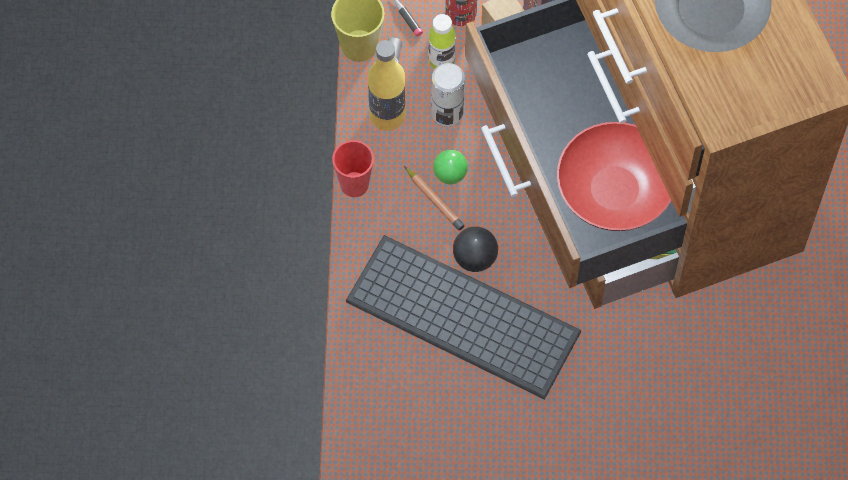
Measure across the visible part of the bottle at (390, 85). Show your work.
Real size ≈ 5.8 cm
Edge pixels: (368, 85), (404, 85)
Apparent size = 404 - 368 = 36 px
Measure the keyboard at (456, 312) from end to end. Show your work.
Real size ≈ 35.6 cm
Edge pixels: (365, 268), (562, 364)
Apparent size = √((562 - 365)² + (364 - 268)²) = 219 px
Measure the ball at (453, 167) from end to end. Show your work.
Real size ≈ 5.5 cm
Edge pixels: (433, 167), (467, 167)
Apparent size = 467 - 433 = 34 px
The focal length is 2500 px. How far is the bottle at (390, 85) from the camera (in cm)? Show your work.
Distance = focal length × real size / apparent size = 2500 × 5.8 / 36 = 402.8 cm
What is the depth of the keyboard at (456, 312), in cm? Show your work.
Distance = focal length × real size / apparent size = 2500 × 35.6 / 219 = 406.4 cm
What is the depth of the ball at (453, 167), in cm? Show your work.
Distance = focal length × real size / apparent size = 2500 × 5.5 / 34 = 404.4 cm
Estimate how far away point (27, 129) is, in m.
5.111
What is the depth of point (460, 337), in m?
3.989
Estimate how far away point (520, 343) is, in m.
3.981
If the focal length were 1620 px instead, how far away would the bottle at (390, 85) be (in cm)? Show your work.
Distance = focal length × real size / apparent size = 1620 × 5.8 / 36 = 261.0 cm
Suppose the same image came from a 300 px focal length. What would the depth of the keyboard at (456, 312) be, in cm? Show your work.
Distance = focal length × real size / apparent size = 300 × 35.6 / 219 = 48.8 cm
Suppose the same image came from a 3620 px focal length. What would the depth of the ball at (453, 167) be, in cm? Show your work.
Distance = focal length × real size / apparent size = 3620 × 5.5 / 34 = 585.6 cm
